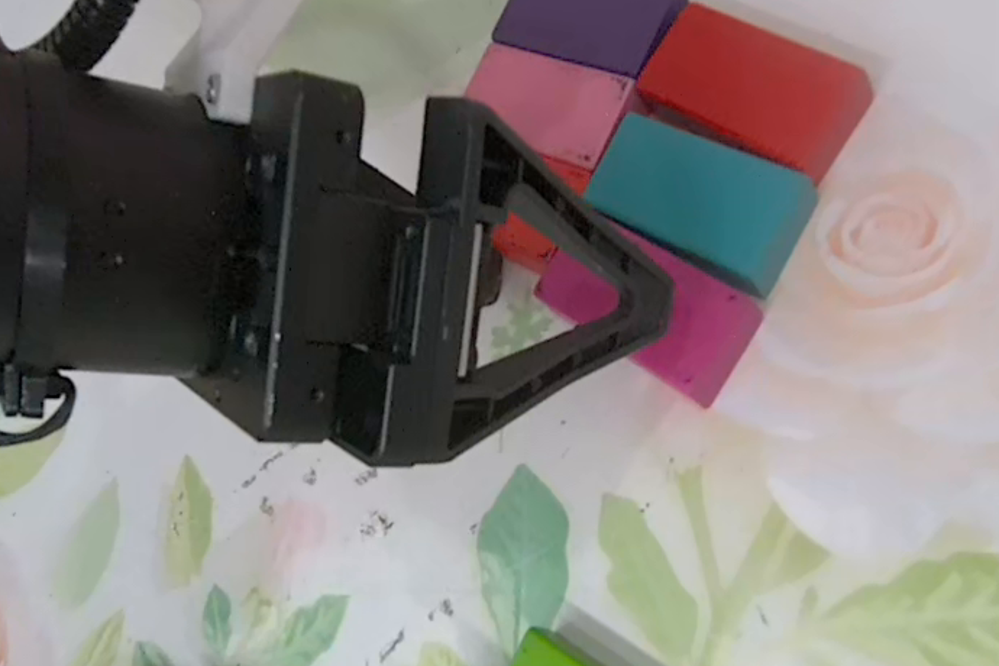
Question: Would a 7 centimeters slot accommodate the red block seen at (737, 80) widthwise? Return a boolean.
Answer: True

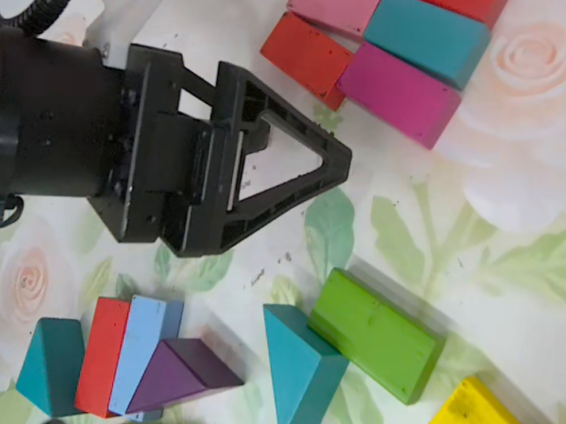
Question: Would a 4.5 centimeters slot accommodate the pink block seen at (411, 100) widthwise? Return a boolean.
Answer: True

